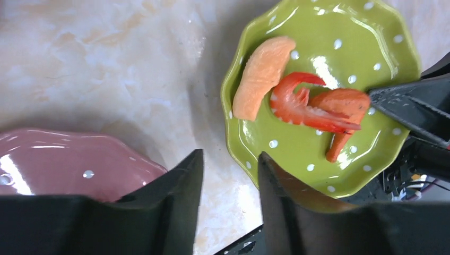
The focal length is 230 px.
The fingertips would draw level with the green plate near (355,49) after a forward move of 10.8 centimeters.
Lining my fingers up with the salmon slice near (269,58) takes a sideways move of 3.3 centimeters to the right.
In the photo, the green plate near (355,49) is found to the right of the gripper.
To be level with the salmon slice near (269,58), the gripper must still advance 8.2 centimeters.
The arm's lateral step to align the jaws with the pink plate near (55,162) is 12.6 centimeters to the left.
